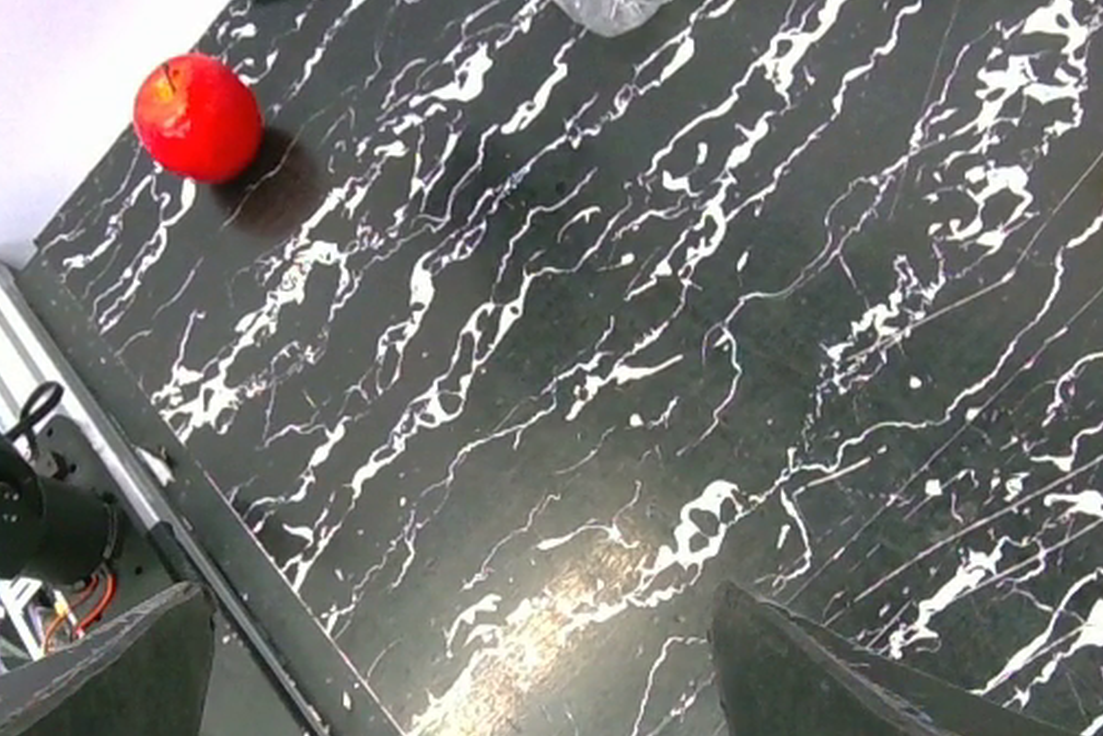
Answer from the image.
Planning a pinch grasp on the red apple located at (195, 112): how wide is it?
Options: 2.9 inches | 5.3 inches
2.9 inches
Report the depth value at the red apple located at (195, 112).
Options: 21.0 inches | 83.6 inches | 41.9 inches
21.0 inches
